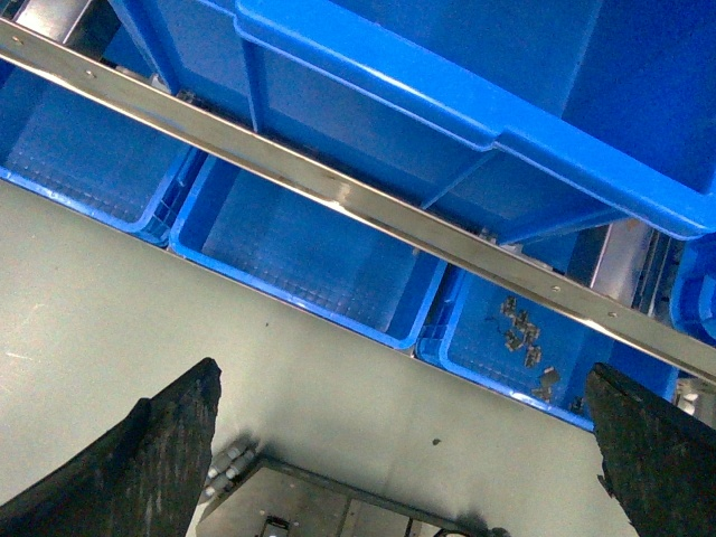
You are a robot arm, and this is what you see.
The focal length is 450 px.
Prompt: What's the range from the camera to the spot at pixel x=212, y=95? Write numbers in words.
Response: Thirty centimetres.

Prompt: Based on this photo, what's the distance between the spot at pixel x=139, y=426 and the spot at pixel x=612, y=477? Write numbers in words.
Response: Nine centimetres.

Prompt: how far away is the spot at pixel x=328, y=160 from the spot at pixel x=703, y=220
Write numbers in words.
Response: Twenty-two centimetres.

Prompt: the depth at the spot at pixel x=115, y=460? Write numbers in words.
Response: Seven centimetres.

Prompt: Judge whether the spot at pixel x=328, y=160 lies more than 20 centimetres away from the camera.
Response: Yes.

